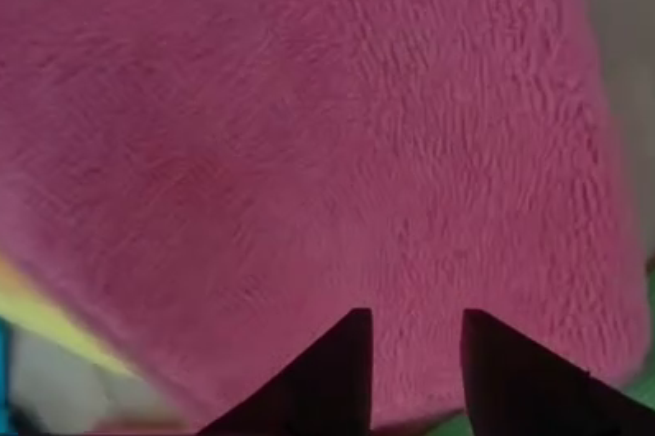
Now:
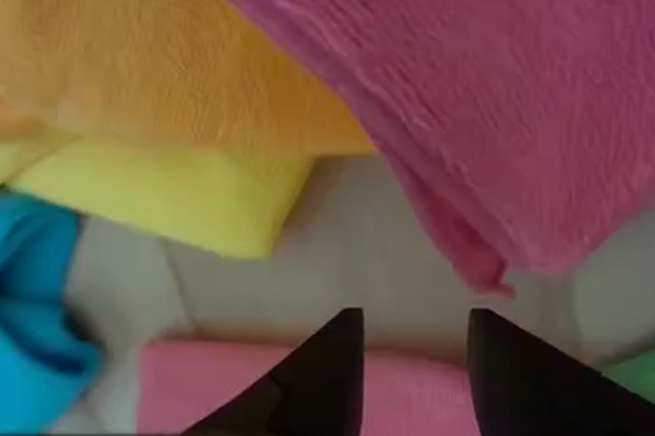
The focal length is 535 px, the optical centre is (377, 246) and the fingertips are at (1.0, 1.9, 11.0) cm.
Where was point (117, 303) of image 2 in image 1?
[51, 402]
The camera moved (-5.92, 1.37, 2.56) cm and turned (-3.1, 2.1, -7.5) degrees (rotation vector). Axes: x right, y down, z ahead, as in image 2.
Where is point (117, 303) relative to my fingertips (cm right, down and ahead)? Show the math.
Match in image 1: (51, 402)
Lens distortion: small
Corrected for the turn = (51, 402) rotated by (3.1, -2.1, 7.5) degrees = (12, 329)
Disparity in x = 12 - 117 = -105 px
Pixels from centre = 12 - 377 = -365 px
Depth = (focal length * move right - pixels from centre * move ahead) / disparity = (535 * (-5.92) - (-365) * 2.56) / (-105) = (-3167.2 - (-934.4)) / (-105) = -2232.8 / (-105) = 21.3 cm
Right of the camera = (x - centre x) * depth / focal length = (117 - 377) * 21.3 / 535 = -10.4 cm
Down from the camera = (y - centre y) * depth / focal length = (303 - 246) * 21.3 / 535 = 2.3 cm
Offset = (right, down, depth) - fingertips = (-10.4, 2.3, 21.3) - (1.0, 1.9, 11.0) = (-11.4, 0.4, 10.3) cm
Is that point where the fingertips would close? no
